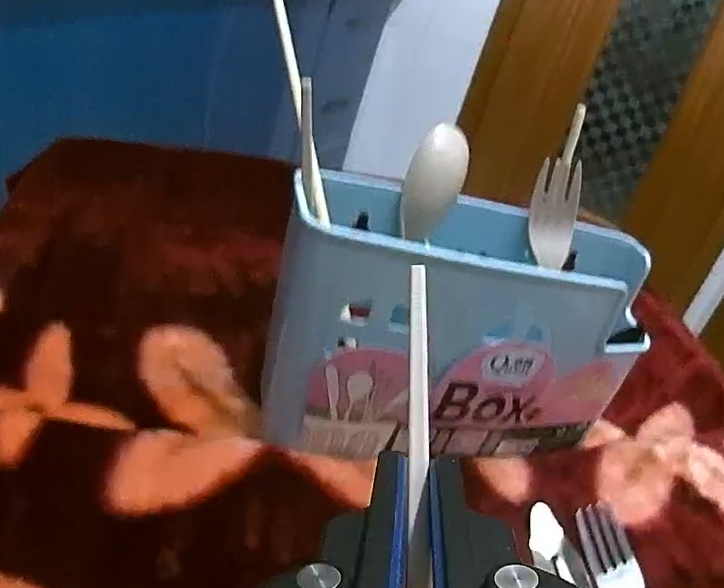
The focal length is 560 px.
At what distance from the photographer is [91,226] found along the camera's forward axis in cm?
34.9

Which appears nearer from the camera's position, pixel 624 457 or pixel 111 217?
pixel 624 457

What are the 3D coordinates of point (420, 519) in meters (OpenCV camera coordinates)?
(0.011, 0.045, 0.105)

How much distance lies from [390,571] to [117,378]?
22.5cm

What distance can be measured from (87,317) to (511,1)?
141.0 centimetres

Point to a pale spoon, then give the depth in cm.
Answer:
(436, 177), 24.7 cm

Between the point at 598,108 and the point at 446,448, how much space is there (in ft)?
4.514

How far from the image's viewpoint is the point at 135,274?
32.1 cm

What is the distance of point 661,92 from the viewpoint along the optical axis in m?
1.274

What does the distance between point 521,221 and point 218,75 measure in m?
0.800

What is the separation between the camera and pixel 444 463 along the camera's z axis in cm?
11.1

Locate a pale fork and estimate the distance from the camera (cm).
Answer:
(554,213), 26.7 cm

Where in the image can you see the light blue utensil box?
(445,357)

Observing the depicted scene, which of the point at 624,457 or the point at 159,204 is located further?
the point at 159,204

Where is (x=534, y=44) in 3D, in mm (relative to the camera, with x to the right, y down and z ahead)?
(446, -679, 1345)

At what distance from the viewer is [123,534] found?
0.611 feet

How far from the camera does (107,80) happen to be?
2.191 ft

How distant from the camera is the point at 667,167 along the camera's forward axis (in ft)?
4.424

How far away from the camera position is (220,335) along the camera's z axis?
11.72 inches

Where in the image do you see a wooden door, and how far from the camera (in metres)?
[671,5], 1.158 metres

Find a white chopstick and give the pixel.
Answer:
(418,393)

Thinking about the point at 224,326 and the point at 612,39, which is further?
the point at 612,39
